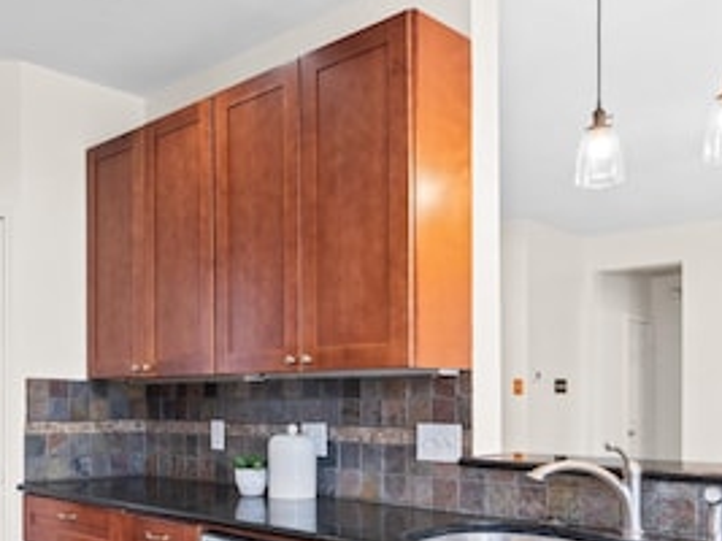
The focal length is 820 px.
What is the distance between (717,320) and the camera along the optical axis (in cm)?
675

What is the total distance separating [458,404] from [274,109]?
3.82 feet

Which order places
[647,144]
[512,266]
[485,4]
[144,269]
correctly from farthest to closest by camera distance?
[512,266]
[647,144]
[144,269]
[485,4]

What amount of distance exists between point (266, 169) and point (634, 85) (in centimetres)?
212

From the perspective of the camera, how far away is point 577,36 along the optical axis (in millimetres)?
3572

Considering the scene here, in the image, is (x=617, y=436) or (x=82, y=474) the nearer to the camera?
(x=82, y=474)

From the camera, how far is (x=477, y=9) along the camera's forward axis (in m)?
2.74

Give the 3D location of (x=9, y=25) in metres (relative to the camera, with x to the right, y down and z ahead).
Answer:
(-1.36, -0.92, 3.21)

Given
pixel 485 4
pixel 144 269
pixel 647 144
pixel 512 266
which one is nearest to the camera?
pixel 485 4

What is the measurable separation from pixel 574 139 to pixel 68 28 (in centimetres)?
290

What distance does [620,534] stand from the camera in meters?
2.15

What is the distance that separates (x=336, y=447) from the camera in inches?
119

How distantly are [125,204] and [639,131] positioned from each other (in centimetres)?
292

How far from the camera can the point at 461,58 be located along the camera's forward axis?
2669mm

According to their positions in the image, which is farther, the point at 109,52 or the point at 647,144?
the point at 647,144

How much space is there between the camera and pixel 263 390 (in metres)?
3.37

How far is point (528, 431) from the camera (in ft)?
22.4

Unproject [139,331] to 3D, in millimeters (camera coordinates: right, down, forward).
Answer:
(-914, 256, 3298)

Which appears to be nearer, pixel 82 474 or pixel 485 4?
pixel 485 4

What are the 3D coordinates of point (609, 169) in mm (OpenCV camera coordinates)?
(744, -290, 2631)

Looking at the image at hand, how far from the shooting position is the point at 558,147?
5.13 meters

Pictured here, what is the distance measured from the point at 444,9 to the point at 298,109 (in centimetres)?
55

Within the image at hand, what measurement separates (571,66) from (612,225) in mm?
3532
